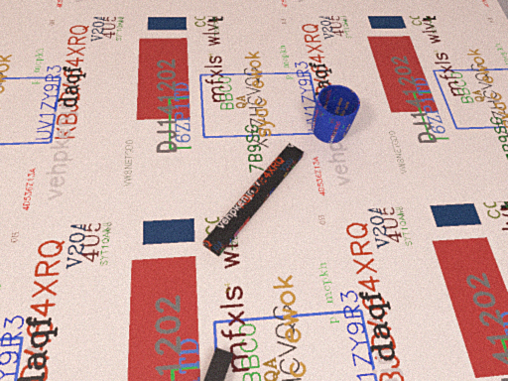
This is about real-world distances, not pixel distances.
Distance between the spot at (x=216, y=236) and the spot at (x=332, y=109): 7.7 in
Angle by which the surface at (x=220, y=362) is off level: 0°
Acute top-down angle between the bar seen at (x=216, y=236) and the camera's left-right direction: 54°
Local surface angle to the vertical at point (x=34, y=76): 90°
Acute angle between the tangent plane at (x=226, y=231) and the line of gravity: 89°
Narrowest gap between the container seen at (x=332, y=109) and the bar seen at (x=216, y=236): 1.1 in
